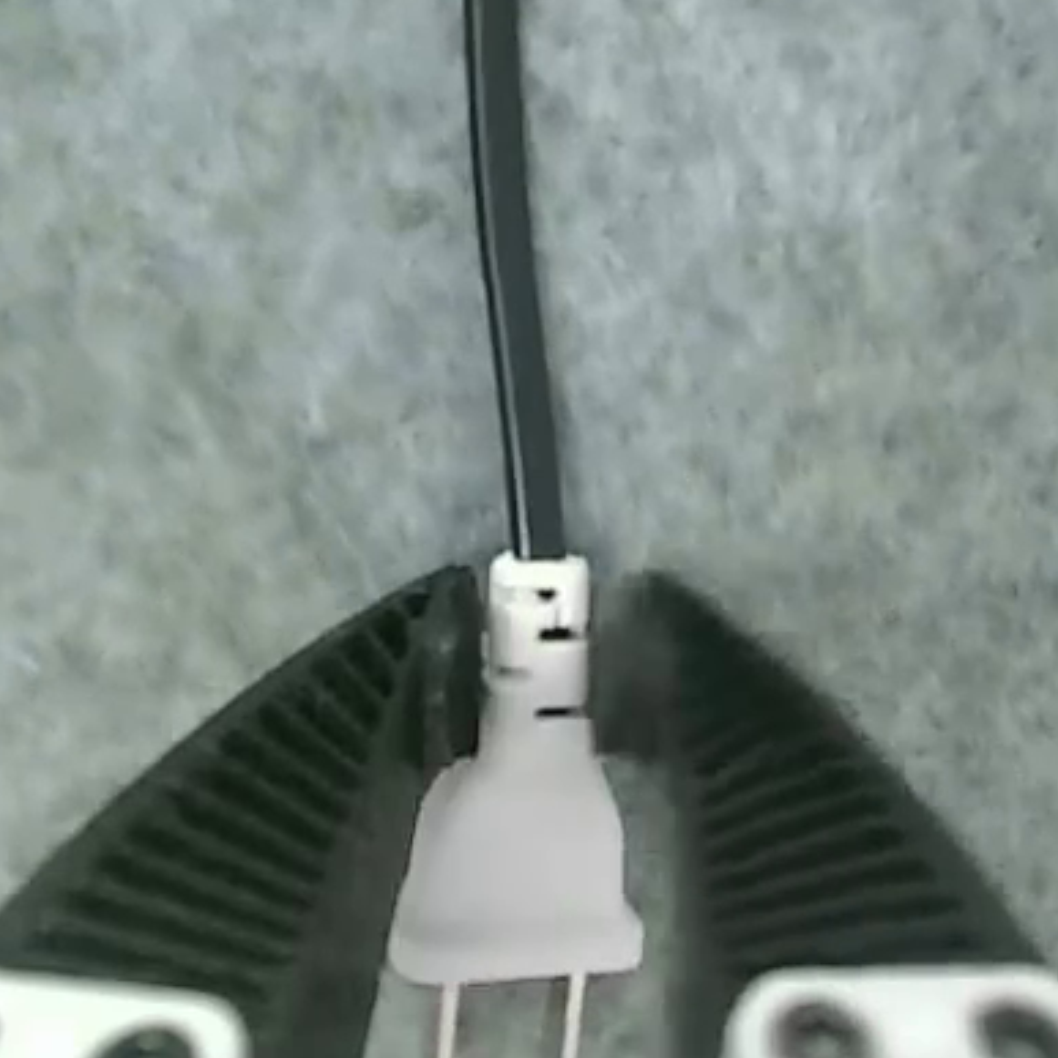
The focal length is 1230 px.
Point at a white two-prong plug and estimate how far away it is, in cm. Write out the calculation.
Pixel: (509, 898)
Endpoints: (515, 559), (515, 980)
Apparent size = 980 - 559 = 421 px
Real size ≈ 4.3 cm
Depth = focal length · real size / apparent size = 1230 · 4.3 / 421 = 12.6 cm
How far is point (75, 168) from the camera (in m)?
0.121
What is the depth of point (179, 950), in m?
0.080
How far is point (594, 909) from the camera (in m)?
0.127
